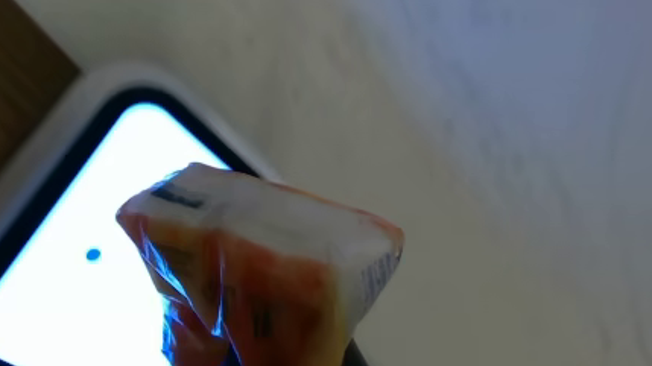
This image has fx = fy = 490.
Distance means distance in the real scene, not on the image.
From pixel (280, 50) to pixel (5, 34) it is 11 cm.
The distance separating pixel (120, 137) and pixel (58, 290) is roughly 4 cm.
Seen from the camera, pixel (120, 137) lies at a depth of 12 cm.
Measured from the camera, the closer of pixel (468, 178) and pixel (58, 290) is pixel (58, 290).
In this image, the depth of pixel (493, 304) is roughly 24 cm.
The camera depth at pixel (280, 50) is 18 cm.
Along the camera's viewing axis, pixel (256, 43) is 18 cm out.
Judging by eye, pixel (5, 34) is 19 cm from the camera.
